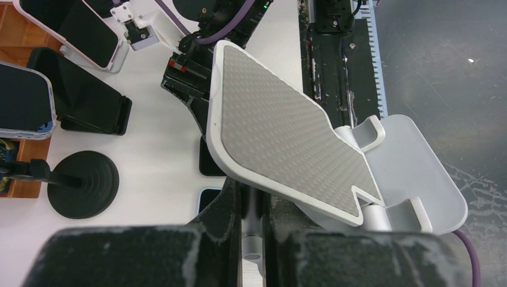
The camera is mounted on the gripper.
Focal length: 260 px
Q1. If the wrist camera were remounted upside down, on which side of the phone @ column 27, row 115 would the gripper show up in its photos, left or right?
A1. left

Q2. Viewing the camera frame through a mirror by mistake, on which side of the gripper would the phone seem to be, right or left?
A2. right

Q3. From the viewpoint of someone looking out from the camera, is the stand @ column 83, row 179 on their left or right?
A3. left

